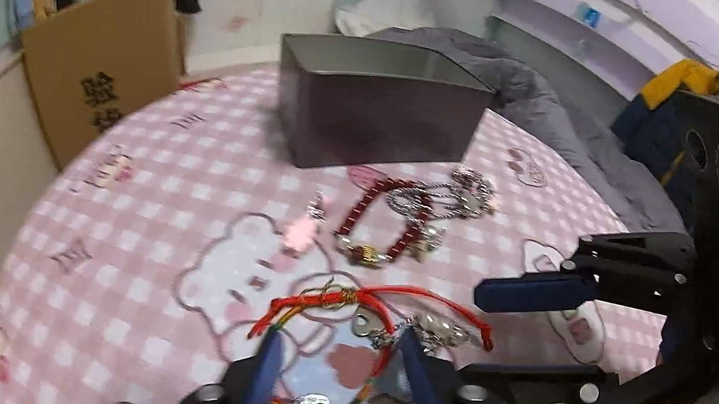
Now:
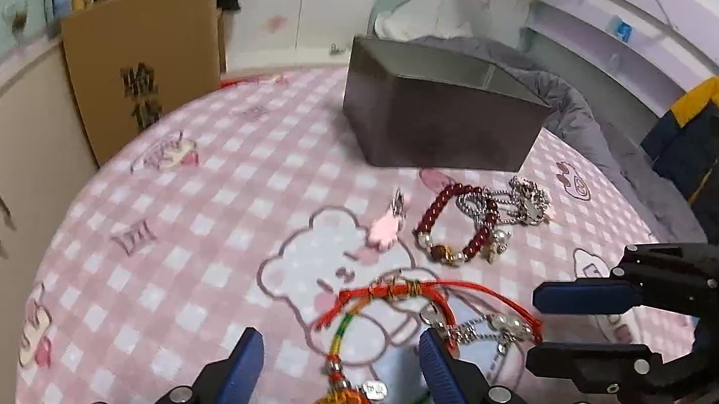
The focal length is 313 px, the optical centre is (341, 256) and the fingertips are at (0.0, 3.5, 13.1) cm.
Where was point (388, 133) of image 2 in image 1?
[311, 133]
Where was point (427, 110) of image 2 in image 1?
[356, 105]
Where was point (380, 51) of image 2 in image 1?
[301, 48]
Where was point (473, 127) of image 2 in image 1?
[410, 119]
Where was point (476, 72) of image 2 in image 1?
[416, 62]
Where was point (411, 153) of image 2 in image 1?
[342, 151]
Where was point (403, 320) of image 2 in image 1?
[315, 328]
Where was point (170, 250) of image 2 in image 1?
[100, 267]
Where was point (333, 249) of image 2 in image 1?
[247, 257]
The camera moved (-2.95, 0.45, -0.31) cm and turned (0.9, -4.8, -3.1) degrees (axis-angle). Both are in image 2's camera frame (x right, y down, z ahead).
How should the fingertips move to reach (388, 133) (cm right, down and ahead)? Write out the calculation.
In image 1: (311, 133)
Lens distortion: too large to triangulate
Depth ≈ 18.1 cm
Right of the camera ≈ 2.9 cm
Down from the camera ≈ -7.6 cm
Offset = (right, down, depth) - fingertips = (2.9, -7.6, 18.1) - (0.0, 3.5, 13.1) = (2.9, -11.1, 5.0) cm
Between the fingers? no
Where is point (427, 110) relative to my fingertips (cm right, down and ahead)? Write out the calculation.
In image 1: (356, 105)
Lens distortion: too large to triangulate
Depth ≈ 17.0 cm
Right of the camera ≈ 5.2 cm
Down from the camera ≈ -8.9 cm
Offset = (right, down, depth) - fingertips = (5.2, -8.9, 17.0) - (0.0, 3.5, 13.1) = (5.2, -12.4, 3.9) cm
Between the fingers? no
